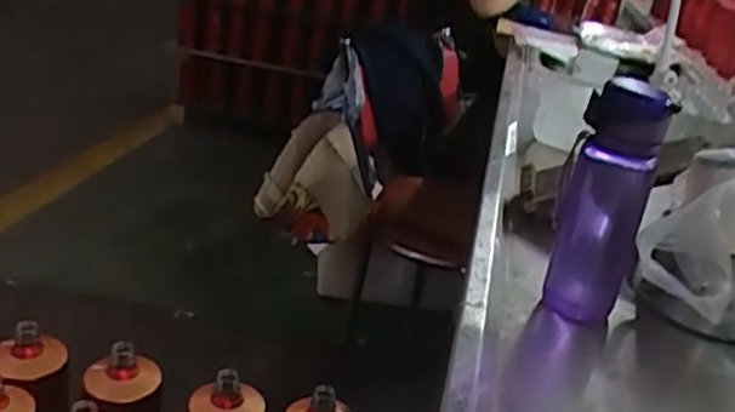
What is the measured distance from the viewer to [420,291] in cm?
191.1

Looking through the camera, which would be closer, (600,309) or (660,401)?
(660,401)

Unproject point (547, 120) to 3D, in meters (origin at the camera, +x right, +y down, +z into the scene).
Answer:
(0.308, -0.146, 1.336)

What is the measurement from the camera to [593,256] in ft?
2.445

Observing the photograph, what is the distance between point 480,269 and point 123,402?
1.347 feet

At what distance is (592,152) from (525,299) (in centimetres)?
17.5

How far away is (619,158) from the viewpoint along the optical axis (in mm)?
733

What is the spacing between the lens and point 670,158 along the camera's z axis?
1.033 m

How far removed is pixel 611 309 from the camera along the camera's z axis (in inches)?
30.18

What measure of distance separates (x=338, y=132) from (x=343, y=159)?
2.13 inches

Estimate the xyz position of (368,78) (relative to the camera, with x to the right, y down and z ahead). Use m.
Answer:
(0.001, -0.248, 1.517)

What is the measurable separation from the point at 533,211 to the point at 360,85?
599mm

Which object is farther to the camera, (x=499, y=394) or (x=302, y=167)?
(x=302, y=167)

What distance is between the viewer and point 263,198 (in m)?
1.534

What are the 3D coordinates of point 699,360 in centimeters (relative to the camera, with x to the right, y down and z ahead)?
(33.5, 15.6, 78.8)

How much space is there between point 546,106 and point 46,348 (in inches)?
34.30

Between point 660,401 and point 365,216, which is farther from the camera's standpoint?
point 365,216

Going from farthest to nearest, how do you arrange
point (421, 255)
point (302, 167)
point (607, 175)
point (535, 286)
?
1. point (421, 255)
2. point (302, 167)
3. point (535, 286)
4. point (607, 175)

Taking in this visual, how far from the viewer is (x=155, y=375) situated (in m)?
0.861

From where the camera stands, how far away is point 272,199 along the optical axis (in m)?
1.527

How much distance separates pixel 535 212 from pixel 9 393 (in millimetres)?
641

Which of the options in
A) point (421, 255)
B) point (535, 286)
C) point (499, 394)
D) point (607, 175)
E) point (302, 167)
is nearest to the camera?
point (499, 394)

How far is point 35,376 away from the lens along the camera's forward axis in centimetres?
86.5
